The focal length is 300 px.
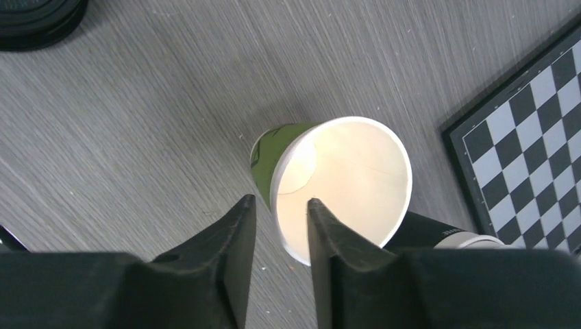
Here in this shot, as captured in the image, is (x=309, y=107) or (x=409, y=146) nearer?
(x=309, y=107)

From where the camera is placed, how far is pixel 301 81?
0.836ft

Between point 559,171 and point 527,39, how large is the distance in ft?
0.567

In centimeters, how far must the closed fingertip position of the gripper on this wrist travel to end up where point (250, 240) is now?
2.3

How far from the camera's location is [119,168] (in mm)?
221

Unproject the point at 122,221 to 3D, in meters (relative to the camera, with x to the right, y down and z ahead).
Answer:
(-0.128, 0.041, 0.230)

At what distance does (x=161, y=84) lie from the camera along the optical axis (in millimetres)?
218

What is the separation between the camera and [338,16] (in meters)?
0.254

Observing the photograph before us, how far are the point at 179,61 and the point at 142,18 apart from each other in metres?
0.036

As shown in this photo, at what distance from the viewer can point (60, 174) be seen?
0.684ft

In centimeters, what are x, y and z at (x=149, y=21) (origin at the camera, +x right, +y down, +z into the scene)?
(-9.7, -10.3, 20.7)

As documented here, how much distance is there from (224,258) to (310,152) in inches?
7.79

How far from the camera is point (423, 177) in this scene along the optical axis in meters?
0.326

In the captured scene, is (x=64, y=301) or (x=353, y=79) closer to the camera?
(x=64, y=301)

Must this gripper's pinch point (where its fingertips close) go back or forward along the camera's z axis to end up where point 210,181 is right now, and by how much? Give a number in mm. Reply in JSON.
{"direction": "forward", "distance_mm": 97}

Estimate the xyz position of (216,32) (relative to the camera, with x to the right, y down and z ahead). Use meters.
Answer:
(-0.054, -0.103, 0.224)

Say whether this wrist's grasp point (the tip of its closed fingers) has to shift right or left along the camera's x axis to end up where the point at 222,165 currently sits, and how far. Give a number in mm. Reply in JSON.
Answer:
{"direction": "left", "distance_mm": 51}

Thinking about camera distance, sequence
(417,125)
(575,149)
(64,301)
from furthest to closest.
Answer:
1. (575,149)
2. (417,125)
3. (64,301)

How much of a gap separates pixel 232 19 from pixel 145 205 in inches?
6.29

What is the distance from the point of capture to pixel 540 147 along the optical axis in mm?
353

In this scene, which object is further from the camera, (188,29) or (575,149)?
(575,149)

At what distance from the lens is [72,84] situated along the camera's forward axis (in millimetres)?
200

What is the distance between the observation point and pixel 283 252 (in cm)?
28.5

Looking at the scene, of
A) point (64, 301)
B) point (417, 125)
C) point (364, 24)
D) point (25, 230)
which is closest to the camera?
point (64, 301)

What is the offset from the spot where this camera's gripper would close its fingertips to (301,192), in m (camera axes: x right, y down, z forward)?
(0.016, 0.004, 0.123)

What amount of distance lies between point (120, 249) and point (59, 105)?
0.375 feet

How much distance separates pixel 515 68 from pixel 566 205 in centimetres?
21.1
